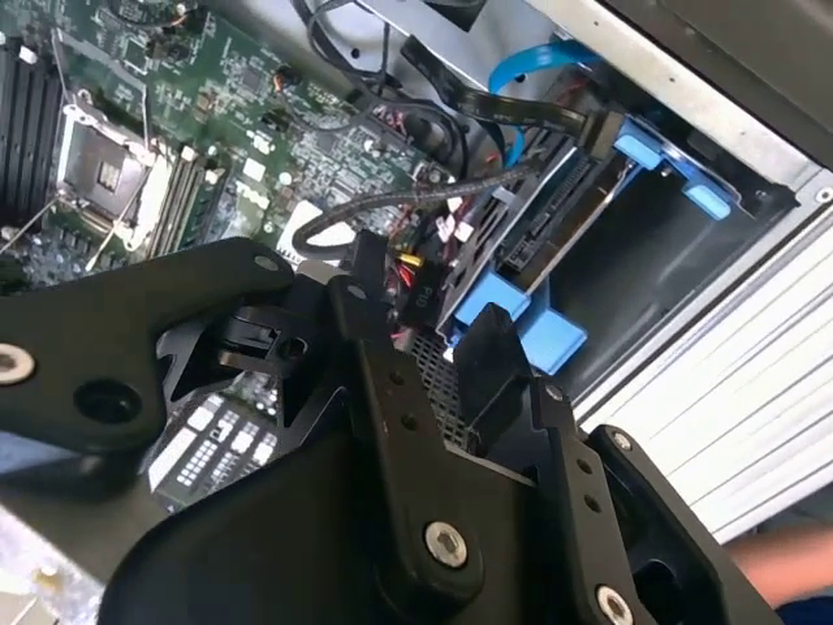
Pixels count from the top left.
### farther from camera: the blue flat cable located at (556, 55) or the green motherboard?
green motherboard

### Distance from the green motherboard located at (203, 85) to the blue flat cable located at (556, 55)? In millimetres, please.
260

